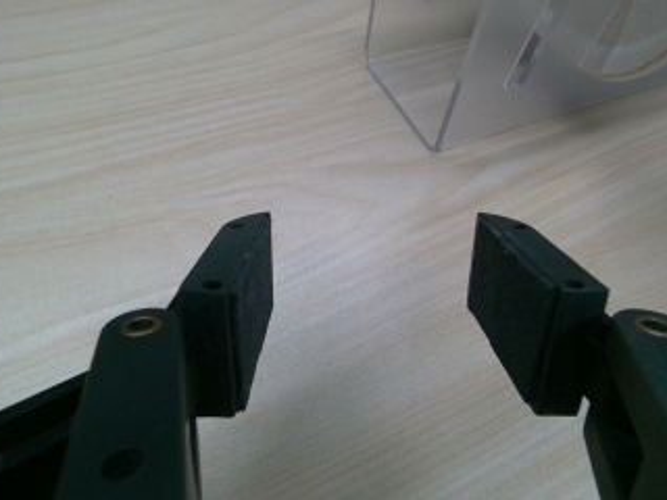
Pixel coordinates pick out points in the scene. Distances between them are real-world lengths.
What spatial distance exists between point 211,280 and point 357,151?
0.125 metres

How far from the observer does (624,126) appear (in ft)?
0.690

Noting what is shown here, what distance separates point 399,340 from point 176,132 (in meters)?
0.124

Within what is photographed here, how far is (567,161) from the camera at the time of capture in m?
0.195

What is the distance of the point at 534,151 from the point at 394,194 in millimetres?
70

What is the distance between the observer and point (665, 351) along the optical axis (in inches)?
2.52

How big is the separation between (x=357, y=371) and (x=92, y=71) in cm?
17.7

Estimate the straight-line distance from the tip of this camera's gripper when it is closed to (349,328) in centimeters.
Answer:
5.0

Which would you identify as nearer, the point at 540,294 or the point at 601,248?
the point at 540,294

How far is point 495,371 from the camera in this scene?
0.143 metres

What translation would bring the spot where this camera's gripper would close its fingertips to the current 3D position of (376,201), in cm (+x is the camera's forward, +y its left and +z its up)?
(6.9, -0.9, 1.5)

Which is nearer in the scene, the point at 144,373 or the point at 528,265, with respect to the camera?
the point at 144,373

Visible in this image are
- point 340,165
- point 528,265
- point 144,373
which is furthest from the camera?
point 340,165

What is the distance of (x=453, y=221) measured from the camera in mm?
173

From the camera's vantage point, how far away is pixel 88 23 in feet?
0.730

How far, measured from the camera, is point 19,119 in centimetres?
18.7

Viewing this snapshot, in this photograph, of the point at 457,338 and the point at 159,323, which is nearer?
the point at 159,323

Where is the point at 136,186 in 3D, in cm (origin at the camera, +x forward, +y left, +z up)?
(17.2, 7.4, 2.4)

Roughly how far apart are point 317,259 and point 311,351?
3.4 cm

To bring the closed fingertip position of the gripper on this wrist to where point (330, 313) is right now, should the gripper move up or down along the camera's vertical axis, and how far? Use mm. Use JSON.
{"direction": "down", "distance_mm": 26}

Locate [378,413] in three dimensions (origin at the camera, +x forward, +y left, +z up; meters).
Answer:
(0.134, -0.013, -0.049)

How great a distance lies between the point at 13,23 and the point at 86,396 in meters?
0.239

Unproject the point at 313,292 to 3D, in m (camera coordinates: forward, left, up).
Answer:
(0.154, 0.007, -0.014)

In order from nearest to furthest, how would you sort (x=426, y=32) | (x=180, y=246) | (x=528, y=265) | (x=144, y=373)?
(x=144, y=373) < (x=528, y=265) < (x=180, y=246) < (x=426, y=32)

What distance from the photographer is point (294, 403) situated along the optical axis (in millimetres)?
134

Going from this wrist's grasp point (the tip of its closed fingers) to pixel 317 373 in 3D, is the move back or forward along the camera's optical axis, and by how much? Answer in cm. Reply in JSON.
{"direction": "forward", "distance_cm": 3.2}

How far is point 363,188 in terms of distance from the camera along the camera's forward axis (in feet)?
0.587
